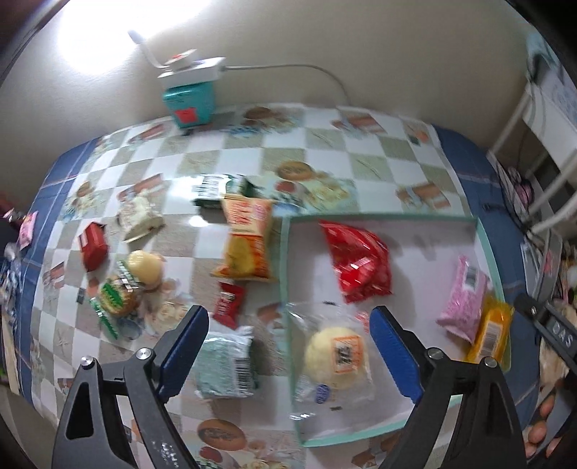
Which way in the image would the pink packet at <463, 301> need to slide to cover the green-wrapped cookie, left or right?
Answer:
left
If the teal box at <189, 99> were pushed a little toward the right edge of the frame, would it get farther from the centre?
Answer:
no
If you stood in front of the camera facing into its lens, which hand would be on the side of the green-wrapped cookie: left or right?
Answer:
right
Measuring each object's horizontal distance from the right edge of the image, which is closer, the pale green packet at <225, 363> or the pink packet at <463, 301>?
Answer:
the pink packet
